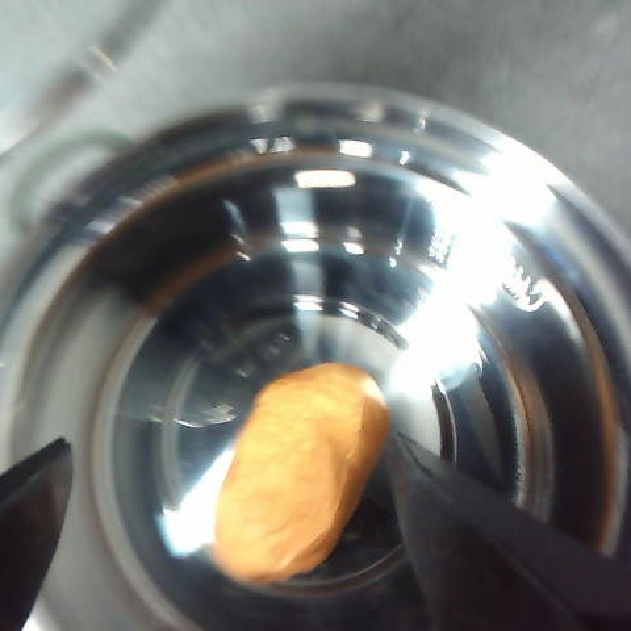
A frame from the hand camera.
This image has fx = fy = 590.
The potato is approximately 4.8 centimeters in width.
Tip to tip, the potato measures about 8.6 centimeters.
